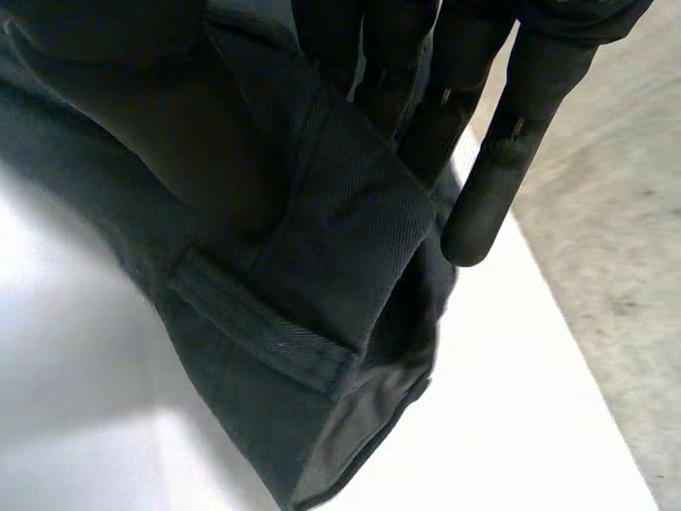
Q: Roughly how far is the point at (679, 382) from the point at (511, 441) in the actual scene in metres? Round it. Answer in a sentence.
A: Taking depth into account, the point at (679, 382) and the point at (511, 441) are 0.31 metres apart.
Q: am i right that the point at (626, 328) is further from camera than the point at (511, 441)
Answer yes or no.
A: yes
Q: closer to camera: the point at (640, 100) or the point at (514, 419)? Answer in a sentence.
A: Between the point at (640, 100) and the point at (514, 419), the one that comes first in depth is the point at (514, 419).
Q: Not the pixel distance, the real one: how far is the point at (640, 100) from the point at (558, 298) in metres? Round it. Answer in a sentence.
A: Going straight from the point at (640, 100) to the point at (558, 298) covers 0.26 metres.
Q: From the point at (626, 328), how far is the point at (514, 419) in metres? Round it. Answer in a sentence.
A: A string stretched from the point at (626, 328) to the point at (514, 419) would measure 0.29 metres.
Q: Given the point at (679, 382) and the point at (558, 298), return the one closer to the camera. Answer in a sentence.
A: Comparing the point at (679, 382) and the point at (558, 298), the smaller distance from the camera belongs to the point at (679, 382).
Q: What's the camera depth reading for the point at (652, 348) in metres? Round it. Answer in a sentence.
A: The point at (652, 348) has a depth from the camera of 0.49 metres.
